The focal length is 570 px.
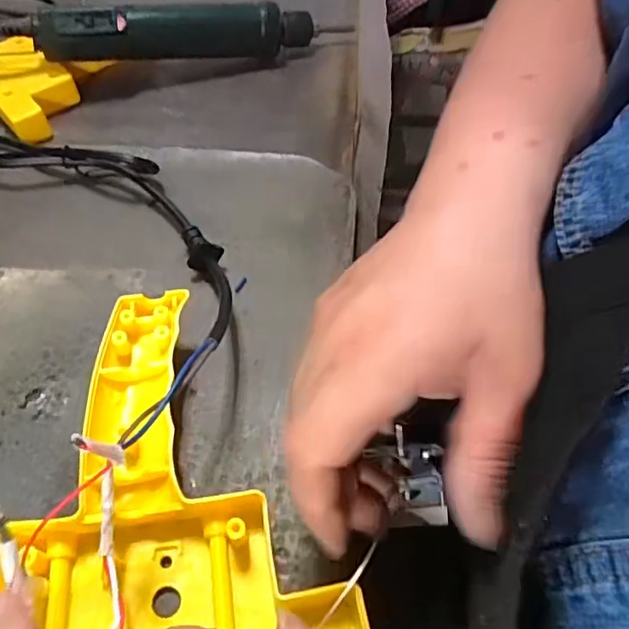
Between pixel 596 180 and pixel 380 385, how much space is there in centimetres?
10.7

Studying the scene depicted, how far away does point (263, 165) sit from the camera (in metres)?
0.37

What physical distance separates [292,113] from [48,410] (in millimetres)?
288

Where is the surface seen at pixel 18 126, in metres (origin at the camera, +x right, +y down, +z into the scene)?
(-0.210, -0.133, 0.381)

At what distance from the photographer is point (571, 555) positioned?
0.18 metres

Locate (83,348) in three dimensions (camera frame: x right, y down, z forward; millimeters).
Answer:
(-114, 17, 273)

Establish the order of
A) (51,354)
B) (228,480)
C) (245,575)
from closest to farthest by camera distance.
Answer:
(245,575) < (228,480) < (51,354)

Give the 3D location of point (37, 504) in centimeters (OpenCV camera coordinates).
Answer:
(-11.6, 7.9, 23.3)

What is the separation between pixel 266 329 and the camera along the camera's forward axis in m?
0.29

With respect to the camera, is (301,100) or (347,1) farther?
(347,1)

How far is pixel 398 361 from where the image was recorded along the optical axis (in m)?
0.18

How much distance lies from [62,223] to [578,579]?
0.31 metres

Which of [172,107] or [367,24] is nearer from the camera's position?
[172,107]

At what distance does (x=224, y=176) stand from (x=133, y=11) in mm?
171

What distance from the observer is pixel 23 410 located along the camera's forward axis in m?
0.25

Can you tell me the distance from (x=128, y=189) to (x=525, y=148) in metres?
0.24

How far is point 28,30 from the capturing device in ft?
1.28

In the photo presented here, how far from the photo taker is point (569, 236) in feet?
0.71

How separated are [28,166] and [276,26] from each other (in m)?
0.23

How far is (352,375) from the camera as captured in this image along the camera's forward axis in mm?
185

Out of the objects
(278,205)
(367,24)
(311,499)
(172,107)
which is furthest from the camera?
(367,24)

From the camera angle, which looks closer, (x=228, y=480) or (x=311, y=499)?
(x=311, y=499)

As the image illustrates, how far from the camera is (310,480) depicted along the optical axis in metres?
0.18
